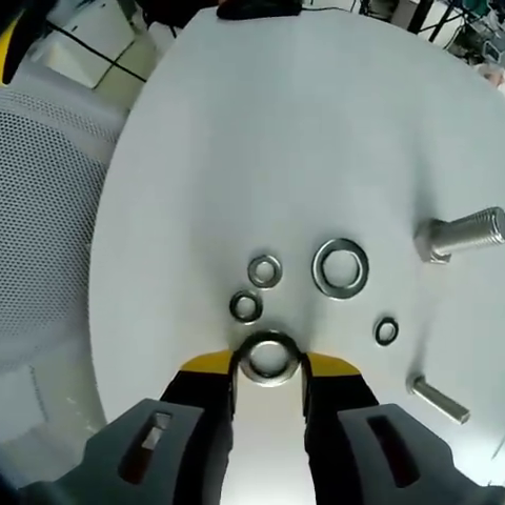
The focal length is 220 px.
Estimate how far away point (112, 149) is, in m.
0.154
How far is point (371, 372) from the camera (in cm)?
12.0
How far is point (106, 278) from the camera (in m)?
0.136
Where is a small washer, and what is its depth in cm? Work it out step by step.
Pixel: (264, 260)
Endpoints: (247, 271), (281, 271)
Apparent span = 281 - 247 = 34 px
Real span ≈ 2.0 cm
Depth = focal length * real span / apparent span = 220 * 2.0 / 34 = 12.9 cm
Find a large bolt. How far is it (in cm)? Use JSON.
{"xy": [439, 239], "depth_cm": 10.4}
